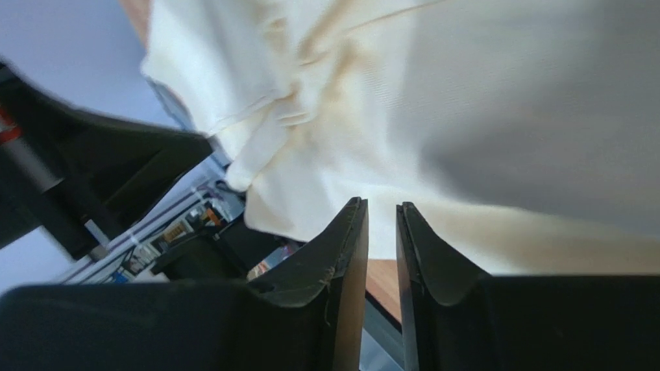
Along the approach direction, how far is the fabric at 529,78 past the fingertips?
1.1 cm
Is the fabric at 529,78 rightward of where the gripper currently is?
yep
